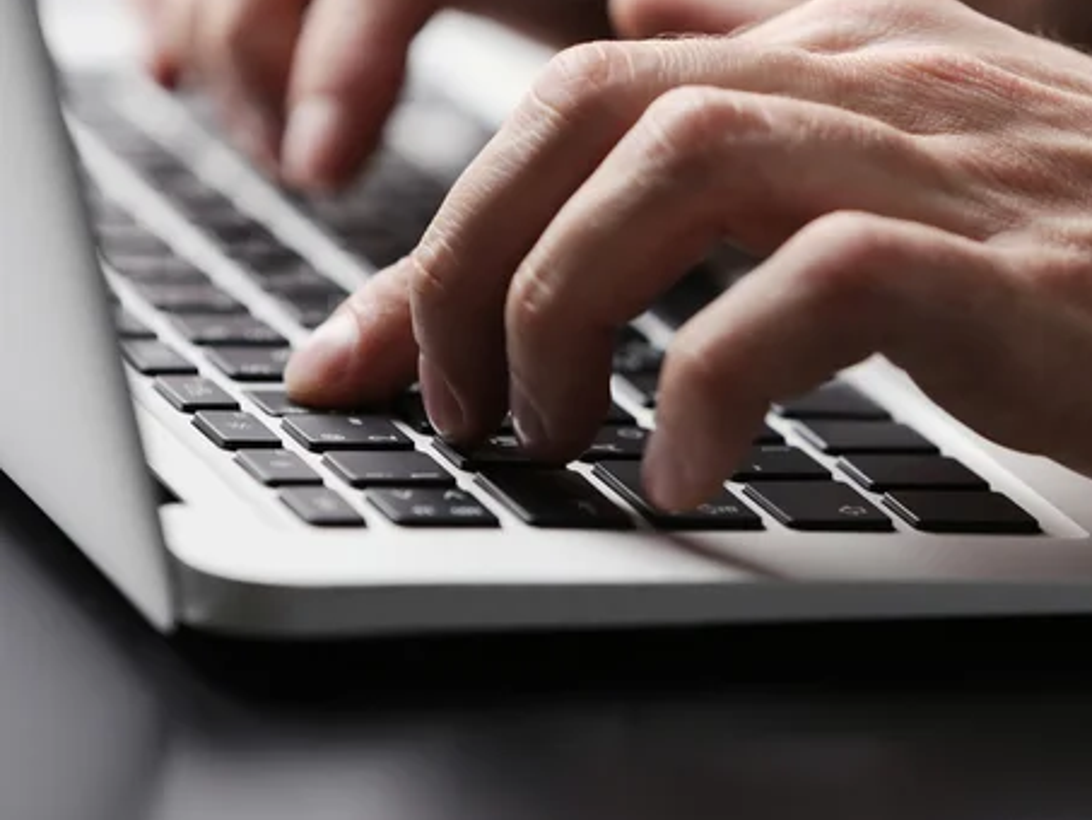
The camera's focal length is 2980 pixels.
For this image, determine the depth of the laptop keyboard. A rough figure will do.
402 millimeters.
